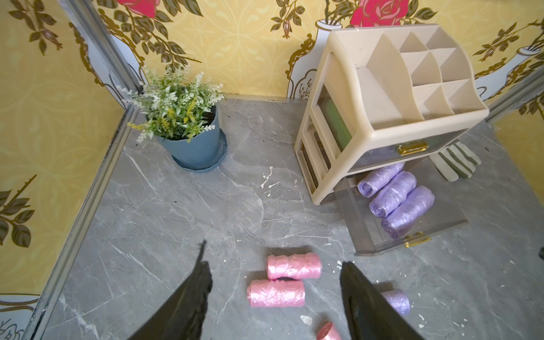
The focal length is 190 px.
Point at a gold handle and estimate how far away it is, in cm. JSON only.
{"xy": [410, 148], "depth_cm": 27.8}
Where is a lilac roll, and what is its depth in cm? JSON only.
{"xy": [391, 196], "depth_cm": 33.7}
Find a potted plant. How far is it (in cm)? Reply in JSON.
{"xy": [176, 103], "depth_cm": 32.4}
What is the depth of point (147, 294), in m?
0.339
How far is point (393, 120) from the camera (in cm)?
27.4
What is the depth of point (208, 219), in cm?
40.8
